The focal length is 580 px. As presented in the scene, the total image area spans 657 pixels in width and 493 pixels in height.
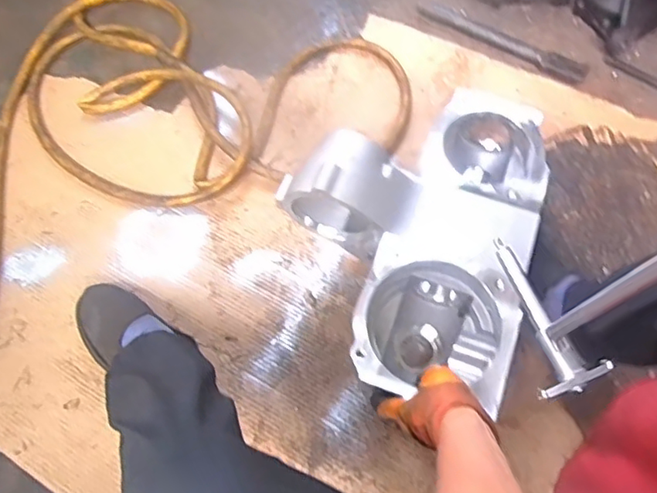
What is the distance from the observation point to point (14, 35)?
119.3cm

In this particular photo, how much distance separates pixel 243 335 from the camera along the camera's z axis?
2.859 feet

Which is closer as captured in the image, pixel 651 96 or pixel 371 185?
pixel 371 185

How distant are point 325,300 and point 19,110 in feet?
2.25

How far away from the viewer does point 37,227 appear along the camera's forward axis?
0.96 meters

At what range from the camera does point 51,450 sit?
2.652 feet

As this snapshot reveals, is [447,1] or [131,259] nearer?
[131,259]

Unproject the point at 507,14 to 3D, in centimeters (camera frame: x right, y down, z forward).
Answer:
(34.5, -44.8, 111.1)

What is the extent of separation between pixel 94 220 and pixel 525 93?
78.4 cm

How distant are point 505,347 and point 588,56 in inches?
25.54

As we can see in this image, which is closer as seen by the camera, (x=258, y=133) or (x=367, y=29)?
(x=258, y=133)

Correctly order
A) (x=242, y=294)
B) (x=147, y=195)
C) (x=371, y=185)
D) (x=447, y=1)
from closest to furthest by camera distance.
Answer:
(x=371, y=185), (x=242, y=294), (x=147, y=195), (x=447, y=1)

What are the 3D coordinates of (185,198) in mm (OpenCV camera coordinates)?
(-241, -82, 975)

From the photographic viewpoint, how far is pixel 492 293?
0.71m

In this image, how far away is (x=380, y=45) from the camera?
110.8 centimetres

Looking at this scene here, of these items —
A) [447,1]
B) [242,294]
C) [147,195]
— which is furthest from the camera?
[447,1]

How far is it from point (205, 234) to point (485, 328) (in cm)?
46.6

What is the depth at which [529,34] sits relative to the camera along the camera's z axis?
3.574 feet

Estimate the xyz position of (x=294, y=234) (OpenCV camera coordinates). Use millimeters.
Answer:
(-54, -19, 930)

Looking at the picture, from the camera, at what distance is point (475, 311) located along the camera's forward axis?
2.475 ft

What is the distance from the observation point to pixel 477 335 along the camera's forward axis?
748 mm

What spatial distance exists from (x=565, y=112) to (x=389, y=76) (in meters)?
0.32

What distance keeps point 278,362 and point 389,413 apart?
0.779ft
